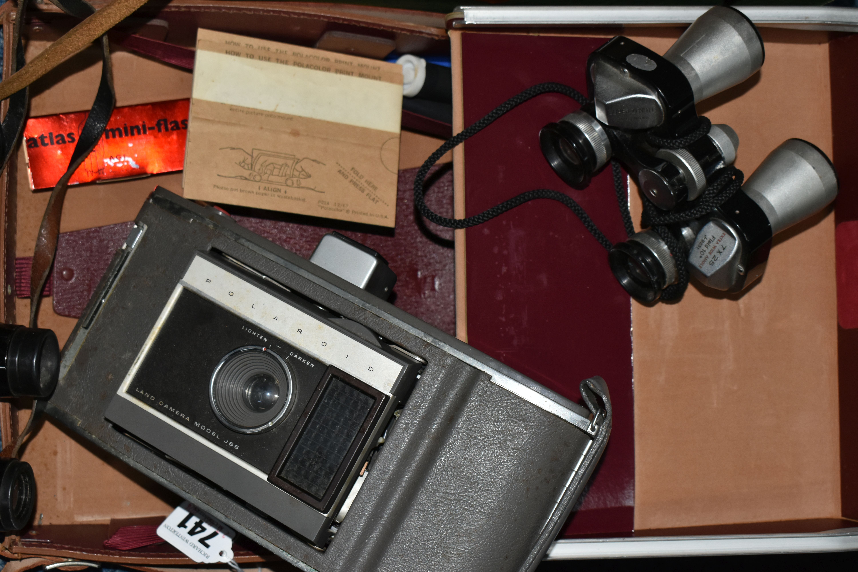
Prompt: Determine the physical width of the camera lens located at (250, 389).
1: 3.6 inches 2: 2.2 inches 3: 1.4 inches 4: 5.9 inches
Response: 3

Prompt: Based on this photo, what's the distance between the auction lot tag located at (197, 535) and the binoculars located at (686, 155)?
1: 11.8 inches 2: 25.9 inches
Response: 1

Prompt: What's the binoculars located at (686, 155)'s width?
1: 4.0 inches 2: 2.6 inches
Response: 1

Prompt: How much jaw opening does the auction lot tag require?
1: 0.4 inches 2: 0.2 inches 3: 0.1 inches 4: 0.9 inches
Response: 4

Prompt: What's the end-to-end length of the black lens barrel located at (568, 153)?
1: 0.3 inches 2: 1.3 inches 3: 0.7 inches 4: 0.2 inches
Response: 2

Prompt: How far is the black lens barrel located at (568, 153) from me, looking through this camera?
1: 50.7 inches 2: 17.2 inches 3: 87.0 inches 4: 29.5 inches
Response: 2

